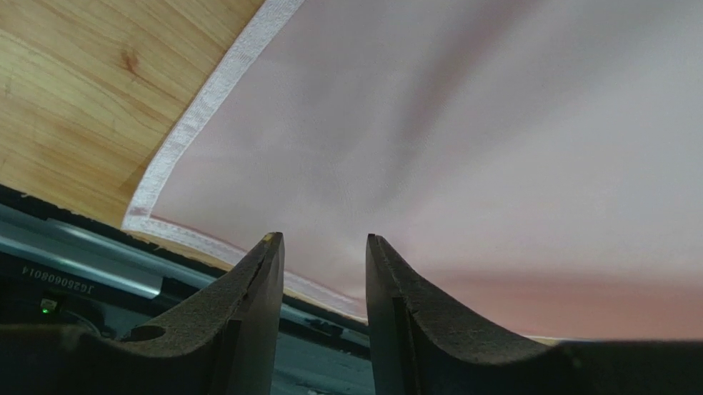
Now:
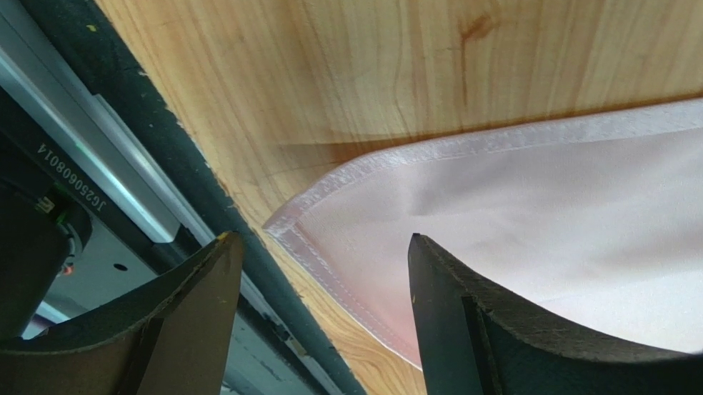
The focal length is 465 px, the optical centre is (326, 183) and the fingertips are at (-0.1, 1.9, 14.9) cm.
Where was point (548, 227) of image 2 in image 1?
[335, 135]
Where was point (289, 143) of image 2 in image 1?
[121, 182]
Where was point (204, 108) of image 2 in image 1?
[75, 197]
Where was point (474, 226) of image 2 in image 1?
[292, 162]
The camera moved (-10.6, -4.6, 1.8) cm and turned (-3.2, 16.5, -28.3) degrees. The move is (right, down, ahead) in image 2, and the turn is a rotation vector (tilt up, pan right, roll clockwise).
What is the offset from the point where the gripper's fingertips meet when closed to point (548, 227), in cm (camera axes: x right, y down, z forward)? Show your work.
In image 1: (335, 135)
Lens distortion: small
With the camera's turn undone = (335, 135) rotated by (3.2, -16.5, 28.3) degrees = (233, 85)
Disparity in x = 233 - 548 = -315 px
Pixels from centre = 233 - 326 = -93 px
Depth = (focal length × move right - pixels from centre × move ahead) / disparity = (465 × (-10.6) - (-93) × 1.8) / (-315) = (-4929 - (-167.4)) / (-315) = -4761.6 / (-315) = 15.1 cm
Right of the camera = (x - centre x) × depth / focal length = (548 - 326) × 15.1 / 465 = 7.2 cm
Down from the camera = (y - centre y) × depth / focal length = (227 - 183) × 15.1 / 465 = 1.4 cm
From the fingertips = (right, down, depth) - fingertips = (7.2, 1.4, 15.1) - (-0.1, 1.9, 14.9) = (7.3, -0.5, 0.2) cm
Between the fingers? no
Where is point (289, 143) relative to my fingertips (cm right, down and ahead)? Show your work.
In image 1: (121, 182)
Lens distortion: small
With the camera's turn undone = (121, 182) rotated by (3.2, -16.5, 28.3) degrees = (-25, 1)
Disparity in x = -25 - 289 = -314 px
Pixels from centre = -25 - 326 = -351 px
Depth = (focal length × move right - pixels from centre × move ahead) / disparity = (465 × (-10.6) - (-351) × 1.8) / (-314) = (-4929 - (-631.8)) / (-314) = -4297.2 / (-314) = 13.7 cm
Right of the camera = (x - centre x) × depth / focal length = (289 - 326) × 13.7 / 465 = -1.1 cm
Down from the camera = (y - centre y) × depth / focal length = (143 - 183) × 13.7 / 465 = -1.2 cm
From the fingertips = (right, down, depth) - fingertips = (-1.1, -1.2, 13.7) - (-0.1, 1.9, 14.9) = (-1.0, -3.1, -1.2) cm
Between the fingers? no
